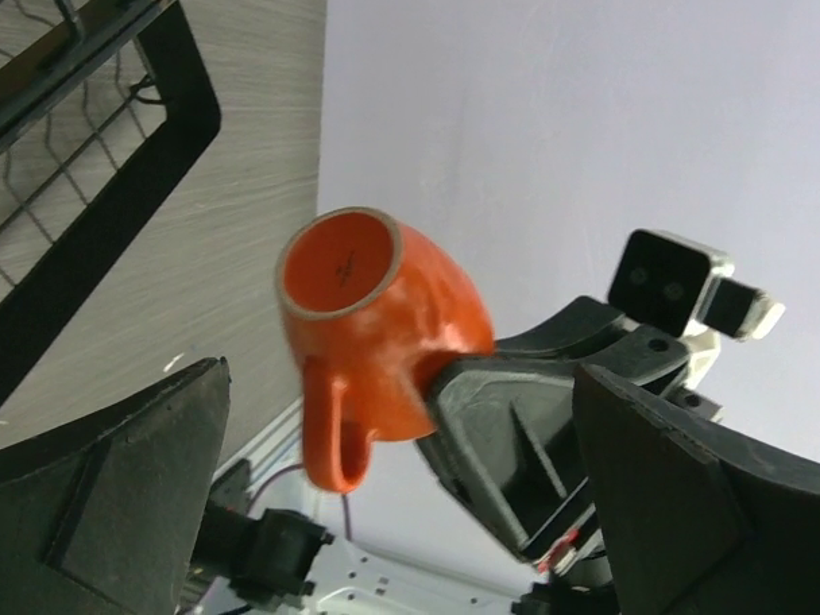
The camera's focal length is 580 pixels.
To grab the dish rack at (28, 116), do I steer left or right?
left
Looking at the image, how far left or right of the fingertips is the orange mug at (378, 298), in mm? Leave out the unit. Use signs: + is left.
5
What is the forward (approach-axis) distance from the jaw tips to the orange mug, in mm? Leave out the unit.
11
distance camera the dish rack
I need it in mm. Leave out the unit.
86
